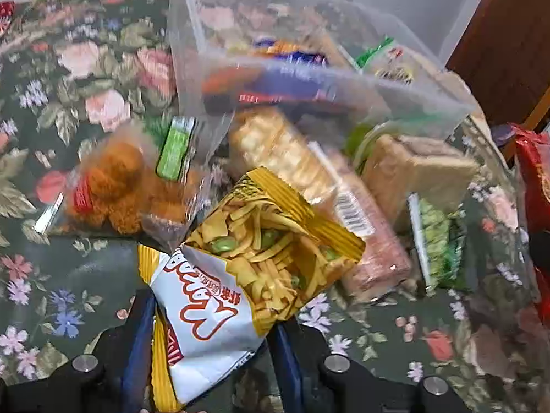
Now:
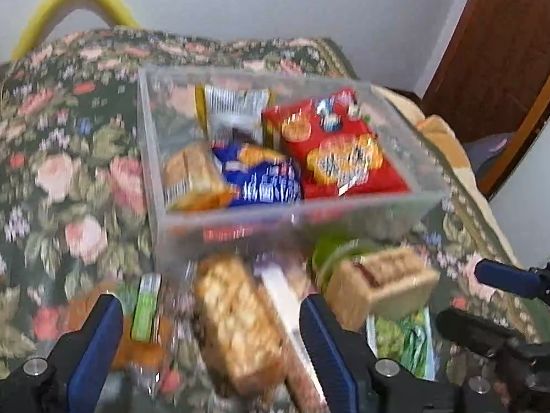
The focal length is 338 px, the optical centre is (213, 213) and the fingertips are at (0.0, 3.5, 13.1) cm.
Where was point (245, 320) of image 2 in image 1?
[289, 161]
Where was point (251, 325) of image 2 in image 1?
[296, 166]
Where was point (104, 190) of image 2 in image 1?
[131, 71]
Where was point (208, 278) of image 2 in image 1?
[245, 126]
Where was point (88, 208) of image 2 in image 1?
[113, 83]
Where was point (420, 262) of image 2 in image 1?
[457, 154]
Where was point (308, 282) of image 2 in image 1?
[344, 162]
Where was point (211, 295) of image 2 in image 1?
[249, 140]
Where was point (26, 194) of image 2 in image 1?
[48, 71]
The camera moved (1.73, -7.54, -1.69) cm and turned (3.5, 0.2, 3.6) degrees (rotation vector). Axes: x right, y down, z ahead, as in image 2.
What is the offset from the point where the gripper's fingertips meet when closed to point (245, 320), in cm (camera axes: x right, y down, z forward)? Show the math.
In image 1: (289, 161)
Lens distortion: small
Corrected for the turn = (289, 161) rotated by (-3.5, -0.2, -3.6) degrees = (284, 177)
Parallax in y = 177 - 320 = -143 px
Pixels from centre = 177 - 213 = -36 px
Depth = (focal length · move down - pixels from centre · move ahead) / parallax = (338 · (-7.54) - (-36) · (-1.69)) / (-143) = (-2548.52 - 60.84) / (-143) = -2609.36 / (-143) = 18.2 cm
Right of the camera ≈ 1.8 cm
Down from the camera ≈ 6.0 cm
From the fingertips = (right, down, depth) - fingertips = (1.8, 6.0, 18.2) - (0.0, 3.5, 13.1) = (1.8, 2.5, 5.1) cm
Between the fingers? no
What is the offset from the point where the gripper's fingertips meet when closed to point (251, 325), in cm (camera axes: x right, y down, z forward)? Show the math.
In image 1: (296, 166)
Lens distortion: small
Corrected for the turn = (296, 166) rotated by (-3.5, -0.2, -3.6) degrees = (292, 182)
Parallax in y = 182 - 325 = -143 px
Pixels from centre = 182 - 213 = -31 px
Depth = (focal length · move down - pixels from centre · move ahead) / parallax = (338 · (-7.54) - (-31) · (-1.69)) / (-143) = (-2548.52 - 52.39) / (-143) = -2600.91 / (-143) = 18.2 cm
Right of the camera ≈ 2.1 cm
Down from the camera ≈ 6.3 cm
From the fingertips = (right, down, depth) - fingertips = (2.1, 6.3, 18.2) - (0.0, 3.5, 13.1) = (2.1, 2.8, 5.1) cm
Between the fingers? no
